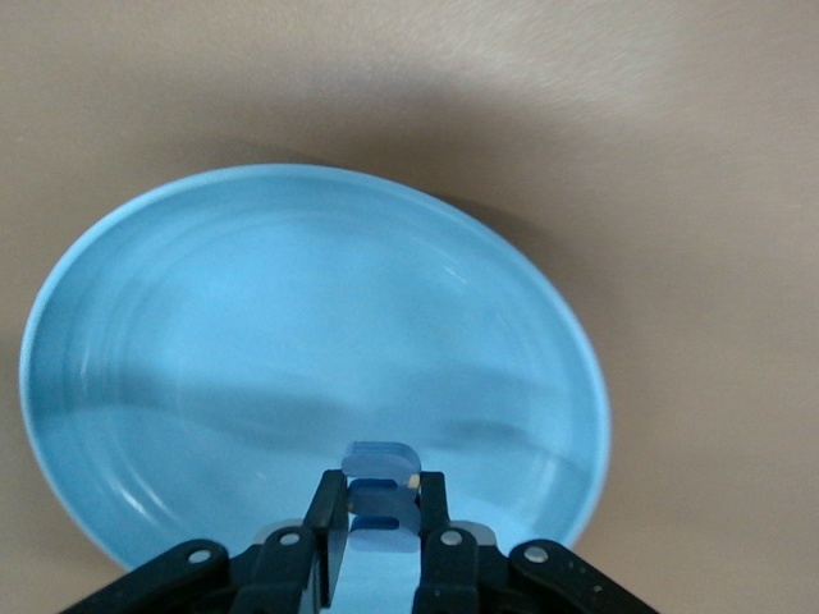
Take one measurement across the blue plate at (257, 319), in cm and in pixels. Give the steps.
Actual size ≈ 18.1 cm
Edges: (20, 374), (589, 347)
Apparent size = √((589 − 20)² + (374 − 347)²) = 570 px
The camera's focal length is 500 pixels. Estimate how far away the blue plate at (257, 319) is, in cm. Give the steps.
Distance = focal length × actual size ÷ apparent size = 500 × 18.1 ÷ 570 = 15.9 cm
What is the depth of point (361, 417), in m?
0.184
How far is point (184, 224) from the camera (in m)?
0.151
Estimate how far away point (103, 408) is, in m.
0.177
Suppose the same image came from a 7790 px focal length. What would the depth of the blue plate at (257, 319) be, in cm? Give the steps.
Distance = focal length × actual size ÷ apparent size = 7790 × 18.1 ÷ 570 = 247.4 cm
